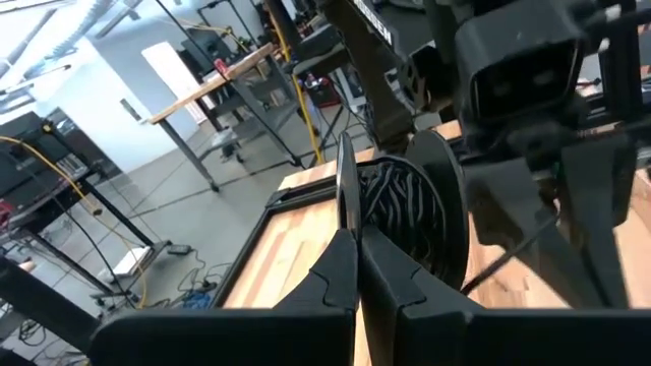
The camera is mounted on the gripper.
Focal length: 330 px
Judging by eye, pixel (x=38, y=61) is 4.806 metres from the camera.
Judging by eye, pixel (x=181, y=166) is 4.997 metres from the camera.
Judging by eye, pixel (x=606, y=85) is 0.508 metres from the camera.
Judging by eye, pixel (x=292, y=74) is 1.086 metres from the camera.
Judging by eye, pixel (x=484, y=107) is 0.175 metres from the camera.
Judging by eye, pixel (x=239, y=284) is 0.708 metres from the camera.
Pixel (x=484, y=107) lies at a distance from pixel (x=239, y=284) of about 0.651 metres.
